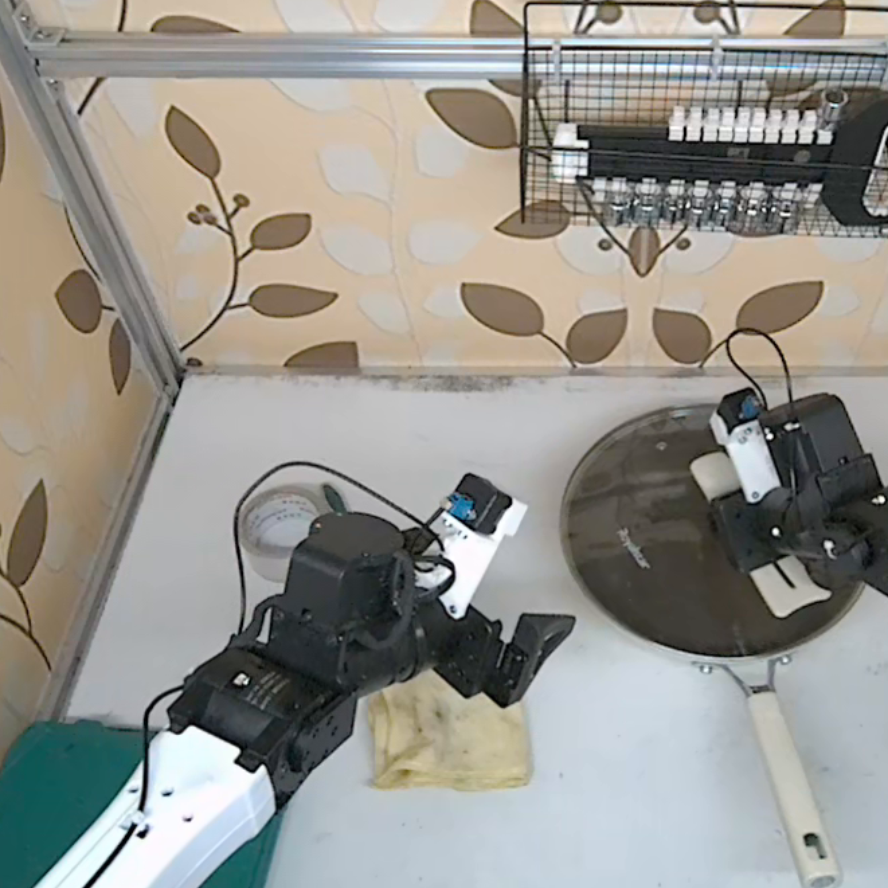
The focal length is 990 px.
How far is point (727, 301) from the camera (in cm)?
118.8
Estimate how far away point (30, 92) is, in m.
0.948
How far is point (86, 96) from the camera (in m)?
0.986
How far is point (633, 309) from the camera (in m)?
1.191
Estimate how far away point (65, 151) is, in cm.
99.9
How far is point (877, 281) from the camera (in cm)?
116.0
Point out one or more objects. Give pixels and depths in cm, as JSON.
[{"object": "black white tool in basket", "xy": [711, 161], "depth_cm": 84.7}]
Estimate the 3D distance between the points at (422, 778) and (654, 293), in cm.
61.1
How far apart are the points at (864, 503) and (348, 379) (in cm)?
74.0
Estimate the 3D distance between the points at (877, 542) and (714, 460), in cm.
30.5
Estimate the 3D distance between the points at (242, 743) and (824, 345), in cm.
91.0
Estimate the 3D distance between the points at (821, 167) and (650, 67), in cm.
19.7
